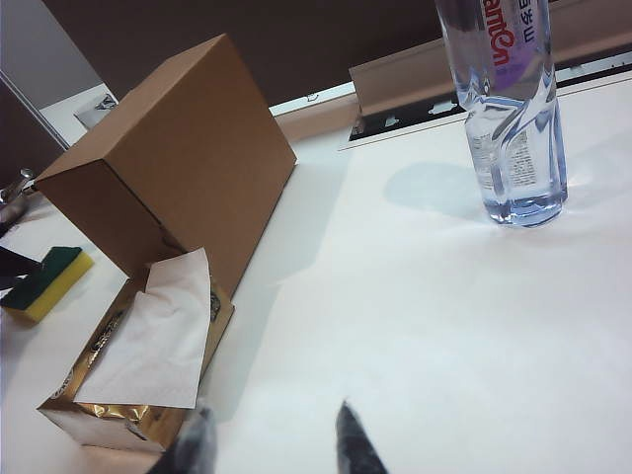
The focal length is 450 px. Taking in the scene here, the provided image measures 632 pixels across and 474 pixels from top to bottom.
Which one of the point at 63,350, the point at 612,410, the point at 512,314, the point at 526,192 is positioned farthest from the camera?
the point at 63,350

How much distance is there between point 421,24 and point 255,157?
28.2 centimetres

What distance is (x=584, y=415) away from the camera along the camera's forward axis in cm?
24.2

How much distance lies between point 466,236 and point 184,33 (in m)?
0.518

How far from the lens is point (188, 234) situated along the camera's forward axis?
0.390 meters

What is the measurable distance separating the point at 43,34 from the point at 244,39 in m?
1.202

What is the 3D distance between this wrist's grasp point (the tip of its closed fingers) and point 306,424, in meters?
0.229

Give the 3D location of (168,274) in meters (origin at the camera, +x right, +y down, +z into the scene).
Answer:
(-0.131, 0.033, 0.385)

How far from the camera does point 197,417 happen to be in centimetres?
34.7

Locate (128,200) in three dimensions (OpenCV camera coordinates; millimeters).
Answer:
(-151, -27, 353)

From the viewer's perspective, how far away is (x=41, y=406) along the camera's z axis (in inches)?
13.33

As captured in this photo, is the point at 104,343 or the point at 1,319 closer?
the point at 104,343

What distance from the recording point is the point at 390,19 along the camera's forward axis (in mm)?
578

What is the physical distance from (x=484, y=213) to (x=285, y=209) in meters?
0.224

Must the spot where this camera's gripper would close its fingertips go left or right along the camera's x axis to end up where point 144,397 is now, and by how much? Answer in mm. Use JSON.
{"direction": "left", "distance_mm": 115}

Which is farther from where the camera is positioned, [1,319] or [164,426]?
[1,319]

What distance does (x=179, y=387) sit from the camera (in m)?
0.321

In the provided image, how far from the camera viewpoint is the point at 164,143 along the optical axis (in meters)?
0.381

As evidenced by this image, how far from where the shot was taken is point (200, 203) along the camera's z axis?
0.409 meters

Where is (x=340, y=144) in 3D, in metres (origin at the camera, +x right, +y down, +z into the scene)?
(0.024, -0.117, 0.578)

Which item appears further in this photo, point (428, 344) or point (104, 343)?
point (104, 343)

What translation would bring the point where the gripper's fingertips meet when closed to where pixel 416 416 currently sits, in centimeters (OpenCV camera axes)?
(6.7, 7.5, 18.3)

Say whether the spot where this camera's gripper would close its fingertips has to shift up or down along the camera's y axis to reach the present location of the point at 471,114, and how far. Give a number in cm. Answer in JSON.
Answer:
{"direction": "up", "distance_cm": 12.1}

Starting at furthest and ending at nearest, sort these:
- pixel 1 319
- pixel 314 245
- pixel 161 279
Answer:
pixel 1 319 → pixel 314 245 → pixel 161 279

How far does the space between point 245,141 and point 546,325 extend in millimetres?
339

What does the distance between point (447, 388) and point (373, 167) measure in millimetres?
283

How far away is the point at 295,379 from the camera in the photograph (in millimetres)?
336
